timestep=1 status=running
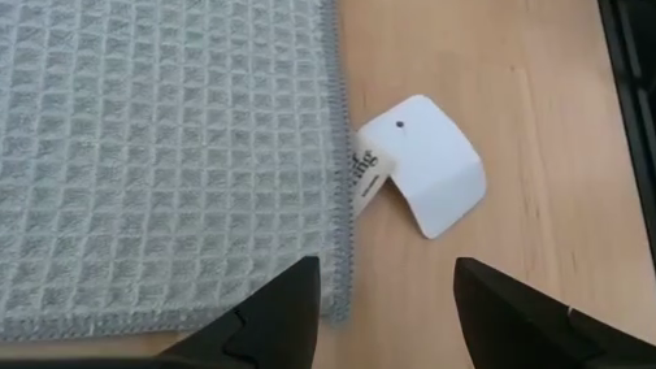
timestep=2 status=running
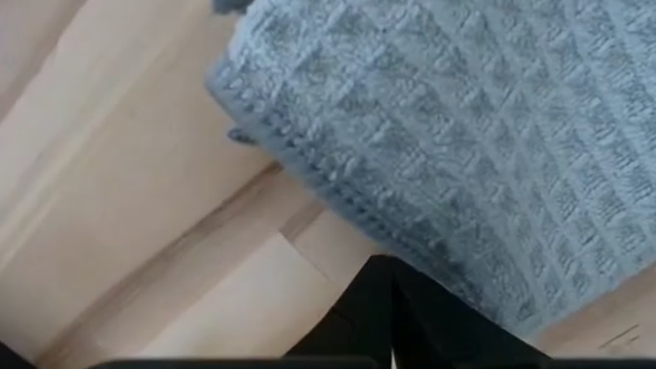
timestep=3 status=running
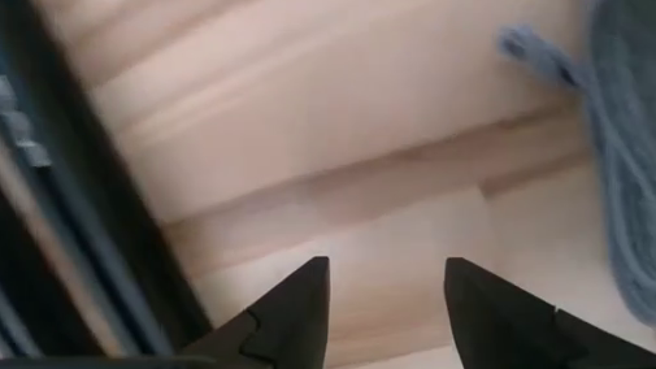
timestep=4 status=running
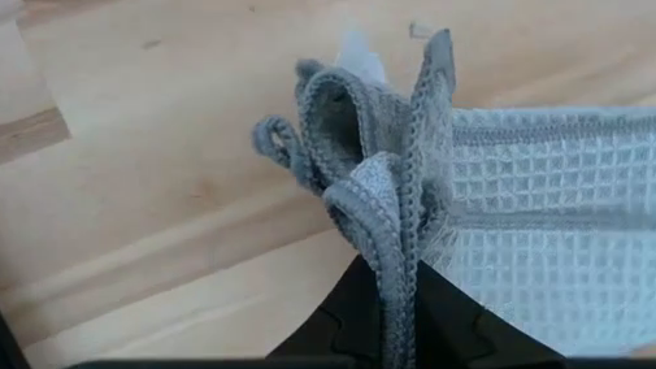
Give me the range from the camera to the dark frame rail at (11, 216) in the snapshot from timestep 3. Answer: Maybe 0.159 meters.
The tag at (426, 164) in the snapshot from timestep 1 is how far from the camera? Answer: Depth: 0.145 meters.
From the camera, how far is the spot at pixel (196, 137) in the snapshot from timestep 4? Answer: It's roughly 0.172 meters from the lens.
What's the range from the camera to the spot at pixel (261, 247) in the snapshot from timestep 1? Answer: 0.123 meters.
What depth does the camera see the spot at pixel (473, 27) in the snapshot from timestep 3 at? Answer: Depth: 0.104 meters.
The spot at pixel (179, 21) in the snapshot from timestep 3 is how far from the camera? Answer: About 0.125 meters from the camera.
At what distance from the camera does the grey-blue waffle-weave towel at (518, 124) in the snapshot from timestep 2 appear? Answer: Estimated at 0.082 meters.
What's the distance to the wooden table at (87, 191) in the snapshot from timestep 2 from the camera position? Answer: It's about 0.112 meters away.
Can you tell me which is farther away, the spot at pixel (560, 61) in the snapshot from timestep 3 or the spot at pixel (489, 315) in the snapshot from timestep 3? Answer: The spot at pixel (560, 61) in the snapshot from timestep 3 is farther.
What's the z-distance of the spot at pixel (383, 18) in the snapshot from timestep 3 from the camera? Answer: Depth: 0.109 meters.
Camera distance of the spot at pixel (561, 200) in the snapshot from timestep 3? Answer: 0.107 meters from the camera.
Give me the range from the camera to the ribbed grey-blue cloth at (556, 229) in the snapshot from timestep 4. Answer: The camera is 0.161 meters from the ribbed grey-blue cloth at (556, 229) in the snapshot from timestep 4.
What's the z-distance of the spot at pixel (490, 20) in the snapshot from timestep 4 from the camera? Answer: Depth: 0.179 meters.
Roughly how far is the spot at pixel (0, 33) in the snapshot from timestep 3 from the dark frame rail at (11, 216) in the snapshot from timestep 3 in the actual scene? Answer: That's roughly 0.068 meters.
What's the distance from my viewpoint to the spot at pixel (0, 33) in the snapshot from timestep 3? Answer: 0.125 meters or so.
